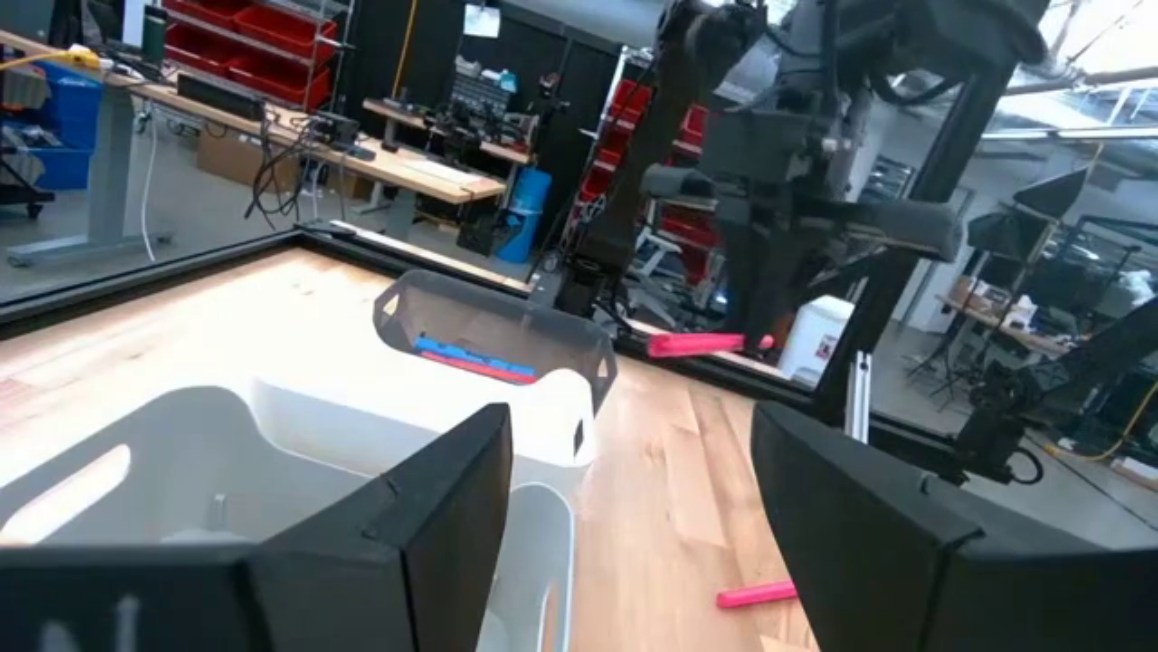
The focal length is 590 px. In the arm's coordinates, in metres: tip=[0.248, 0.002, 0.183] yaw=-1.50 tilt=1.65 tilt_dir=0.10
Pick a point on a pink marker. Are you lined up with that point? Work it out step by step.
Pink marker: pixel (746, 598)
Going straight down, the gripper lands: below the image
Gap right in the image ≈ 0.165 m
Gap up in the image ≈ 0.223 m
Image right, in the arm's axes = (cos(yaw), sin(yaw)) = (cos(-1.50), sin(-1.50)) = (0.071, -0.997)
Image up, in the arm's axes = (-sin(yaw), cos(yaw)) = (0.997, 0.071)
Move = gap right × image right + gap up × image up = 0.165 × (0.071, -0.997) + 0.223 × (0.997, 0.071) = (0.234, -0.149) m
New position = tip + move = (0.248, 0.002) + (0.234, -0.149) = (0.482, -0.147) m
Distance to move = √(0.234² + (-0.149)²) = 0.277 m
Lined up (within 0.02 m)? 0.277 ≥ 0.02, so no
